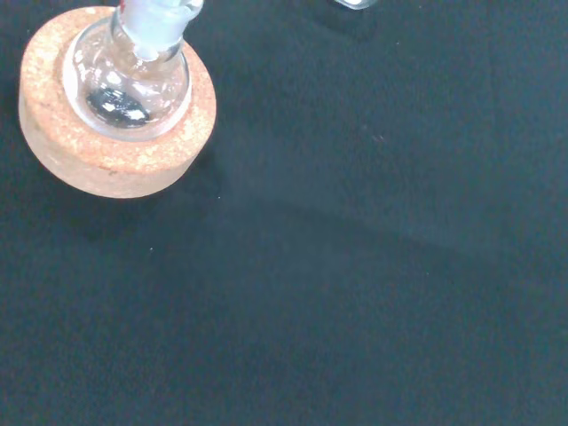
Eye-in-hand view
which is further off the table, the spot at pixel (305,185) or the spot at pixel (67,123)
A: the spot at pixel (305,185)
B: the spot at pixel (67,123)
B
